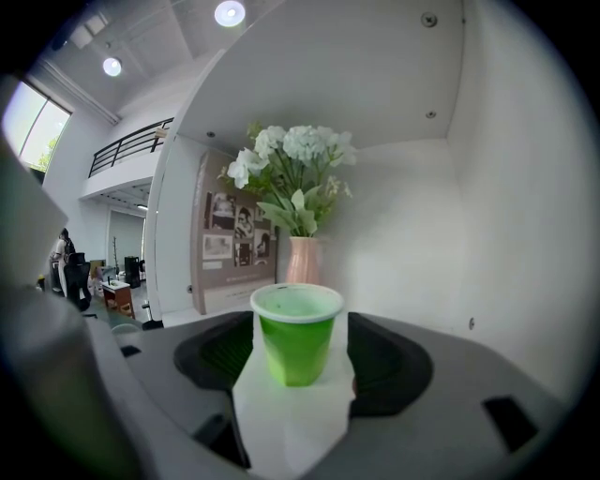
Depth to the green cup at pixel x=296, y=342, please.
About 7.9 cm

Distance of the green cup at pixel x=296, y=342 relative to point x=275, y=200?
About 17.9 cm

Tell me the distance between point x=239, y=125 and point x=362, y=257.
About 29.0 cm

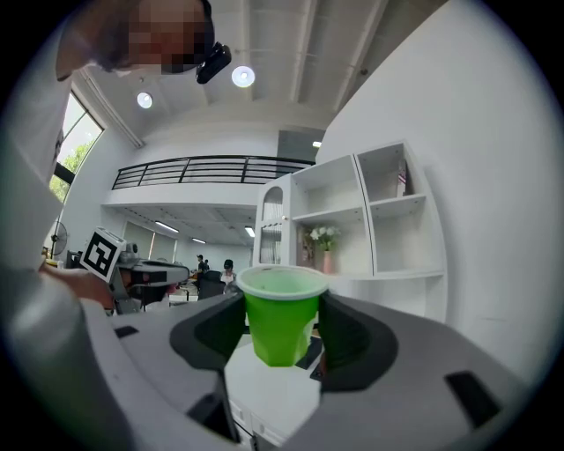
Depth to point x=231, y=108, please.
About 288.4 cm

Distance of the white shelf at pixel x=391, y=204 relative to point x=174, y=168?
About 438.2 cm

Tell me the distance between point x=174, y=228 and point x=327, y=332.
About 616.9 cm

